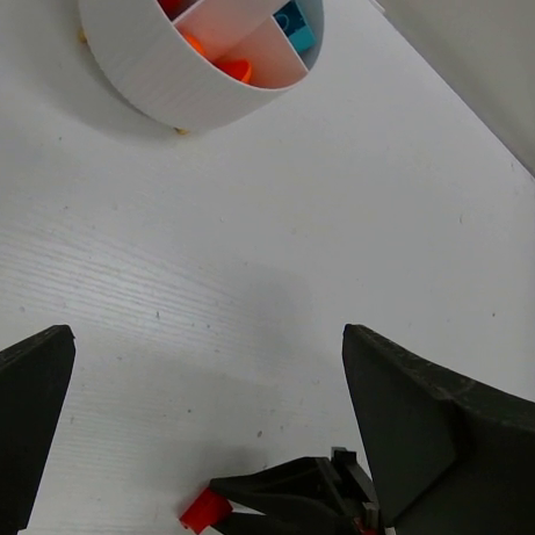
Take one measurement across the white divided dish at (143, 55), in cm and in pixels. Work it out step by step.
Real size ≈ 13.8 cm
Edges: (100, 65), (313, 65)
Size in pixels = 313 - 100 = 213 px
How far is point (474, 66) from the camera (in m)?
0.627
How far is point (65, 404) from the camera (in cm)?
27.5
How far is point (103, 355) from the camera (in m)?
0.292
